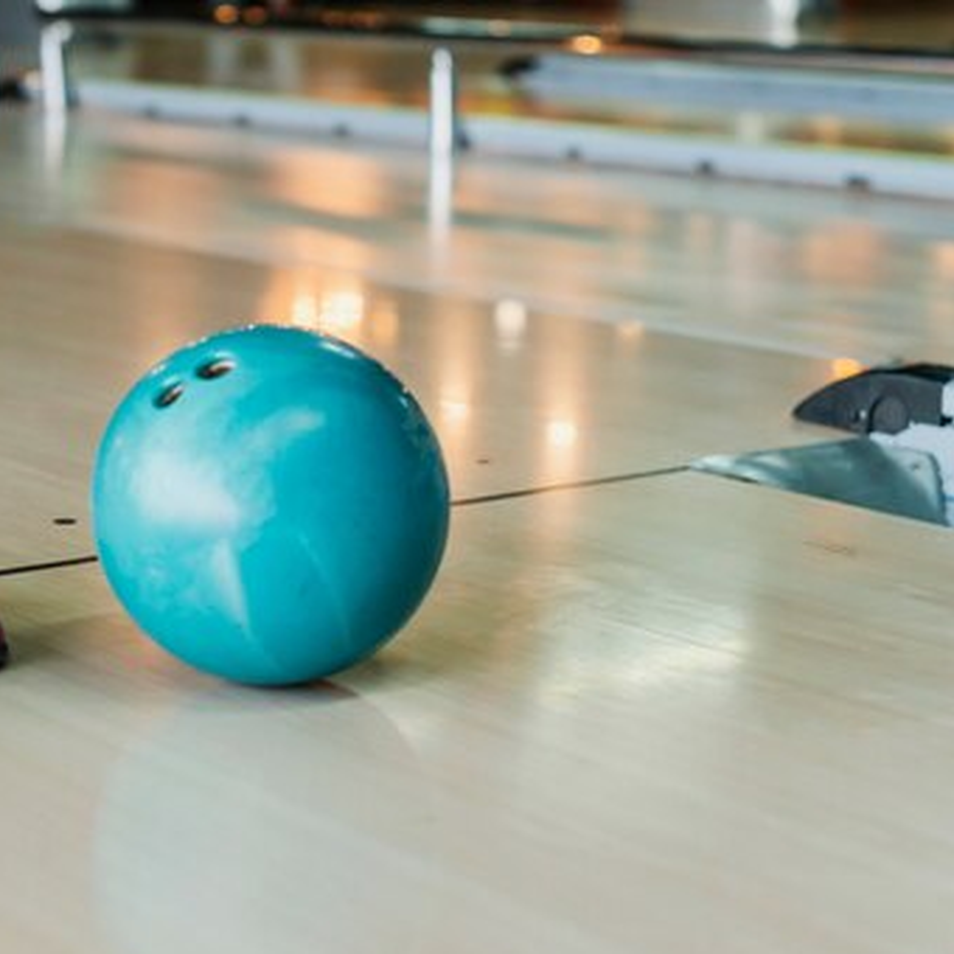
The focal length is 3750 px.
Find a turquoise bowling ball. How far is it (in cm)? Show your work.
Location: (270, 506)
Edges: (152, 371), (388, 638)
Size in the image = sqrt((388 - 152)**2 + (638 - 371)**2) = 356 px
Physical size ~ 21.5 cm
Distance from the camera = focal length * physical size / size in the image = 3750 * 21.5 / 356 = 226.5 cm
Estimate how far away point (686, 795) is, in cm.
214.4
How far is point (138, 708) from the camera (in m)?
2.30
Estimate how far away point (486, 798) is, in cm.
214.0
